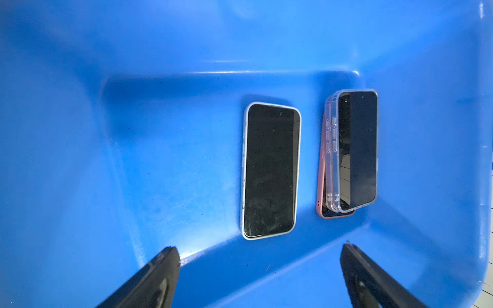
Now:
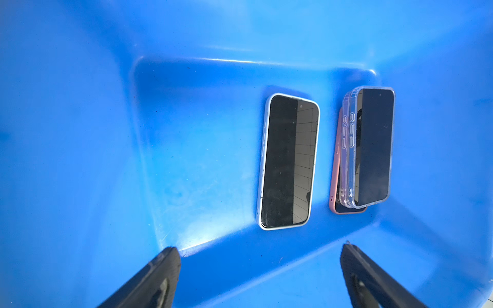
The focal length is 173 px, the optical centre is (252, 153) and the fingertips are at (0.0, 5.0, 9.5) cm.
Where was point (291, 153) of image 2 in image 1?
[273, 161]
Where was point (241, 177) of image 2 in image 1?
[222, 188]
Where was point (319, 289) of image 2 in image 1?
[306, 296]
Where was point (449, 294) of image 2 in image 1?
[439, 296]
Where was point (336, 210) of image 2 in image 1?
[323, 215]
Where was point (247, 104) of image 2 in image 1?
[224, 115]
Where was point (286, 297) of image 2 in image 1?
[274, 305]
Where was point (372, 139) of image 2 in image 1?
[357, 142]
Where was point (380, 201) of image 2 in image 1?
[368, 204]
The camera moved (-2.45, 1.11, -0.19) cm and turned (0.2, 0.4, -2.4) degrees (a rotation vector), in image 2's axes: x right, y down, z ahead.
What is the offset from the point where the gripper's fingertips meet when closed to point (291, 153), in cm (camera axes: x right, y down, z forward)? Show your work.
In image 1: (273, 161)
Lens distortion: small
Without the rotation = (273, 161) rotated by (-0.2, -0.4, 2.4) degrees = (271, 162)
Parallax in x = 271 − 291 = -20 px
Pixels from centre = 271 − 252 = 19 px
Depth = (focal length × move right − pixels from centre × move ahead) / parallax = (173 × (-2.45) − 19 × (-0.19)) / (-20) = (-423.85 − (-3.61)) / (-20) = -420.24 / (-20) = 21.0 cm
Right of the camera = (x − centre x) × depth / focal length = (291 − 252) × 21.0 / 173 = 4.7 cm
Down from the camera = (y − centre y) × depth / focal length = (153 − 153) × 21.0 / 173 = 0.0 cm
From the fingertips = (right, down, depth) − fingertips = (4.7, 0.0, 21.0) − (0.0, 5.0, 9.5) = (4.7, -5.0, 11.5) cm
Between the fingers? no
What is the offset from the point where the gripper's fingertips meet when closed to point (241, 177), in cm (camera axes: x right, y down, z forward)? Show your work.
In image 1: (222, 188)
Lens distortion: small
Without the rotation = (222, 188) rotated by (-0.2, -0.4, 2.4) degrees = (219, 187)
Parallax in x = 219 − 241 = -22 px
Pixels from centre = 219 − 252 = -33 px
Depth = (focal length × move right − pixels from centre × move ahead) / parallax = (173 × (-2.45) − (-33) × (-0.19)) / (-22) = (-423.85 − 6.27) / (-22) = -430.12 / (-22) = 19.6 cm
Right of the camera ≈ -1.3 cm
Down from the camera ≈ 2.5 cm
From the fingertips = (right, down, depth) − fingertips = (-1.3, 2.5, 19.6) − (0.0, 5.0, 9.5) = (-1.3, -2.5, 10.1) cm
Between the fingers? no
